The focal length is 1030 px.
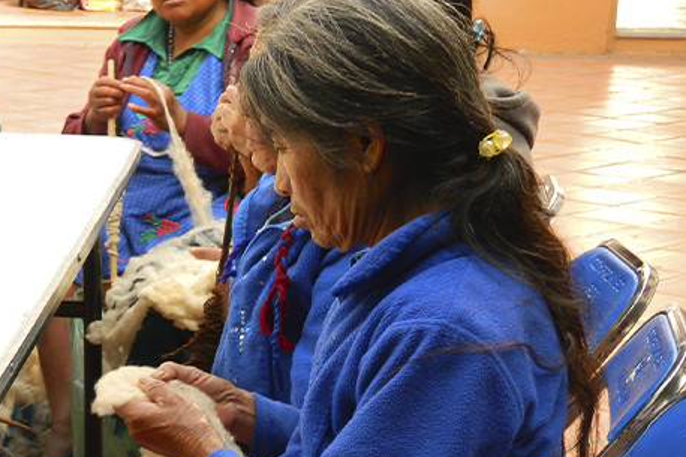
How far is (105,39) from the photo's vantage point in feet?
30.6

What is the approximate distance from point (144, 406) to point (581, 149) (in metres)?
4.96

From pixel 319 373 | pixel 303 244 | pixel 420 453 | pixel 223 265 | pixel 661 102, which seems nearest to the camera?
pixel 420 453

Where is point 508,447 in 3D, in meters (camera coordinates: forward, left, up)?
(1.03, -0.16, -0.22)

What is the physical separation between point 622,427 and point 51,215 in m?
1.07

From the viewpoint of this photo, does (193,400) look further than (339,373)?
Yes

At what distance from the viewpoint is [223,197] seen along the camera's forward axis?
9.00 feet

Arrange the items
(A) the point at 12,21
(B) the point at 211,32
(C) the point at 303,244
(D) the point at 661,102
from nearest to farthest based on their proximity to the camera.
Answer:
1. (C) the point at 303,244
2. (B) the point at 211,32
3. (D) the point at 661,102
4. (A) the point at 12,21

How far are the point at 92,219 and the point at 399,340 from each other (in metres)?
0.94

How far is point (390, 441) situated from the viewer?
3.34 feet

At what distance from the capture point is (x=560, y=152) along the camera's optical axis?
19.3 ft

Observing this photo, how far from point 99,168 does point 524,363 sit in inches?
54.1

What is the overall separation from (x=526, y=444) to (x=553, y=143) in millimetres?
5151

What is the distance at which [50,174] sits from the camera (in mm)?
2166

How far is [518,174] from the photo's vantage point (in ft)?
3.83

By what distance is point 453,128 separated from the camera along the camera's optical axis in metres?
1.15

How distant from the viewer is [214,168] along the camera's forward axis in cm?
272

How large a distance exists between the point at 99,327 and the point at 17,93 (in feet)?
16.6

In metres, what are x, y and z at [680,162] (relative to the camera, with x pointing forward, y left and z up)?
(5.74, -1.86, 0.36)

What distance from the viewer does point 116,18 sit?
410 inches

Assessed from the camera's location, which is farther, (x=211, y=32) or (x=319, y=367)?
(x=211, y=32)

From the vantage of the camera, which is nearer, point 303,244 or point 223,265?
point 303,244

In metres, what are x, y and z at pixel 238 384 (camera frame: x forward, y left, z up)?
(1.72, 0.17, -0.26)
